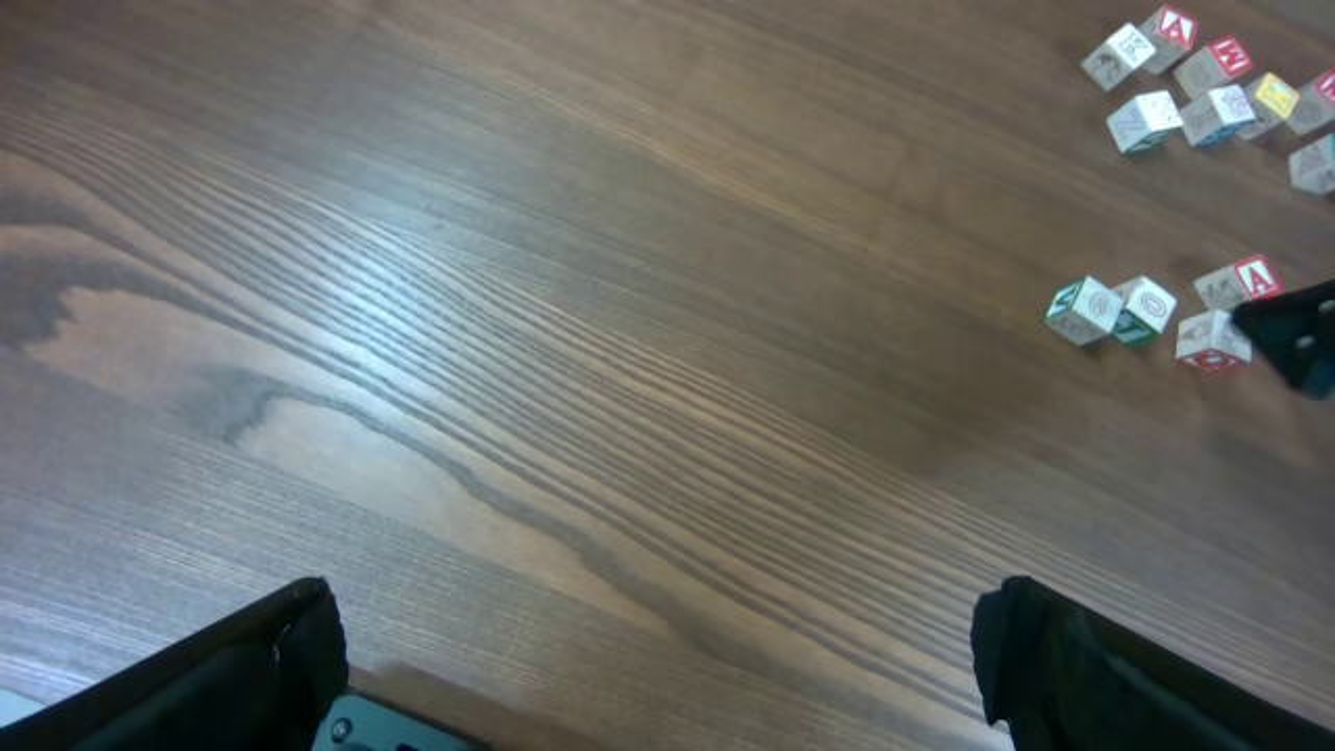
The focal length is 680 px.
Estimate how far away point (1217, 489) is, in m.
0.45
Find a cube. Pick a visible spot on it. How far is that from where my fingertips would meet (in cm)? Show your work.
Where the fingertips would meet: at (662, 616), depth ≈ 9.5 cm
Cube: at (1081, 311), depth ≈ 43.6 cm
Ahead = object depth - fingertip depth = 43.6 - 9.5 = 34.1 cm
Right of the fingertips ≈ 26.8 cm
Down from the fingertips ≈ -7.6 cm
Distance = sqrt(ahead^2 + right^2 + down^2) = sqrt(34.1^2 + 26.8^2 + (-7.6)^2) = 44.0 cm
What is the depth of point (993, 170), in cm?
49.1
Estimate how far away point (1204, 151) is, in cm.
52.6
